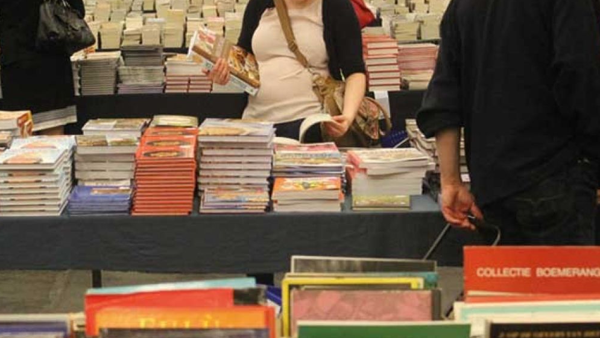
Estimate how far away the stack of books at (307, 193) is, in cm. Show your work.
Endpoints: (271, 193), (343, 193)
Physical size ≈ 22.2 cm
Apparent size = 343 - 271 = 72 px
Focal length ≈ 1210 px
Distance = focal length · physical size / apparent size = 1210 · 22.2 / 72 = 373.1 cm
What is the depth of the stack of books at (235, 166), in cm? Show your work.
Endpoints: (235, 119), (235, 213)
Physical size ≈ 29.0 cm
Apparent size = 213 - 119 = 94 px
Distance = focal length · physical size / apparent size = 1210 · 29.0 / 94 = 373.3 cm
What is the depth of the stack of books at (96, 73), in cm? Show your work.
Endpoints: (99, 52), (99, 95)
Physical size ≈ 22.2 cm
Apparent size = 95 - 52 = 43 px
Distance = focal length · physical size / apparent size = 1210 · 22.2 / 43 = 624.7 cm
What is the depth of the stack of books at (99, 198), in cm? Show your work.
Endpoints: (68, 200), (131, 200)
Physical size ≈ 19.6 cm
Apparent size = 131 - 68 = 63 px
Distance = focal length · physical size / apparent size = 1210 · 19.6 / 63 = 376.4 cm
